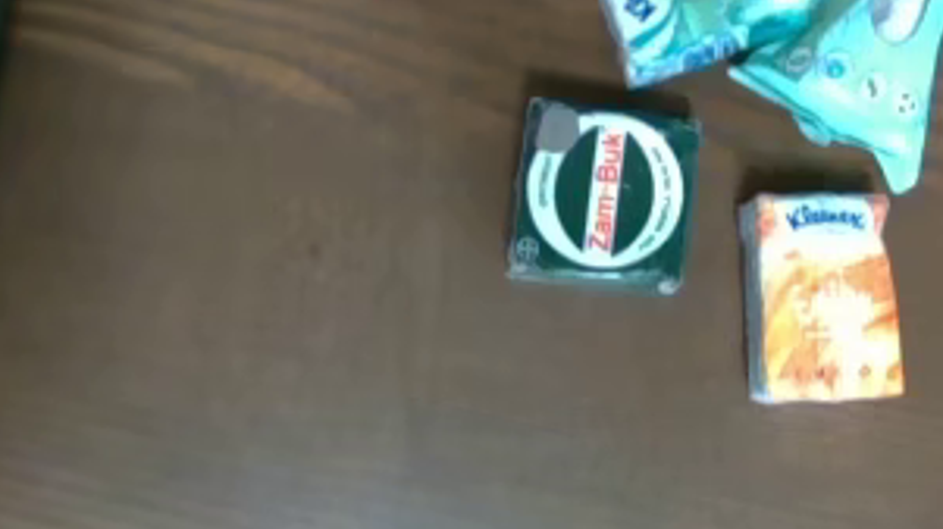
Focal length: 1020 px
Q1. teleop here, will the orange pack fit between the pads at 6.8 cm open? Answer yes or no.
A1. yes

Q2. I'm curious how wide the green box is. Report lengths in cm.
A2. Just about 6 cm.

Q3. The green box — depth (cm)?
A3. Its depth is about 36 cm.

